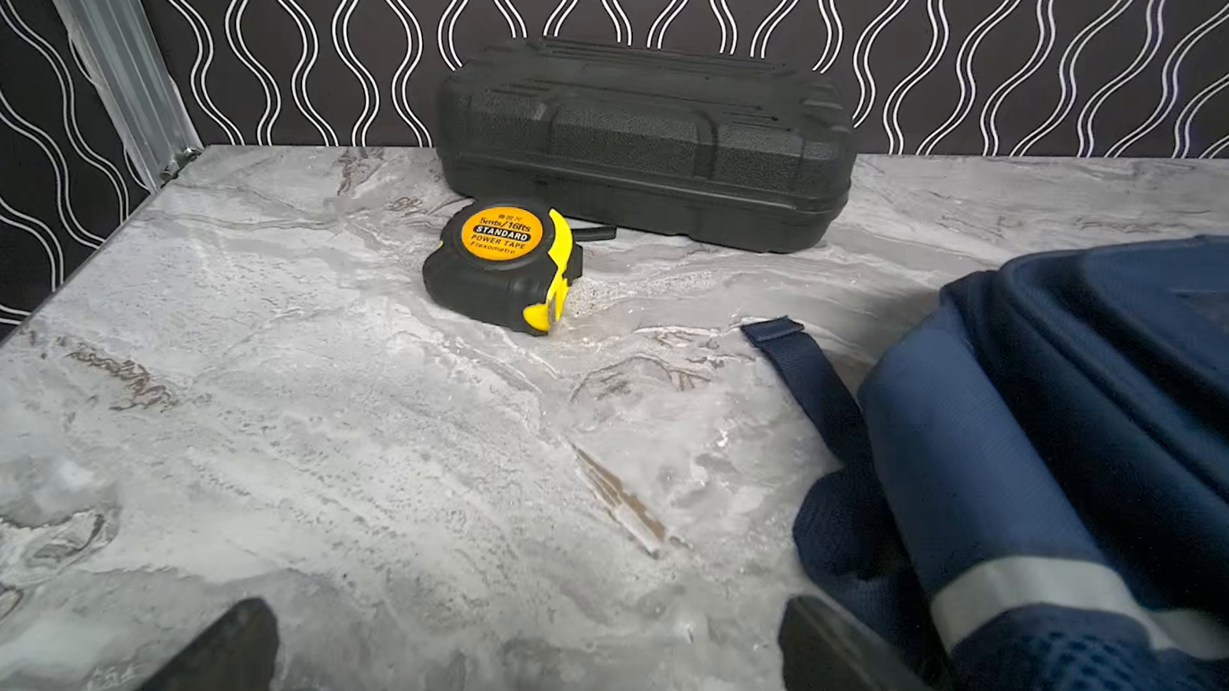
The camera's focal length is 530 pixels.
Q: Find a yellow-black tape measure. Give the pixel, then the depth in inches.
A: (502,266), 10.0 inches
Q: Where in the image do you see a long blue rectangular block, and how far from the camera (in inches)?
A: No long blue rectangular block in this image
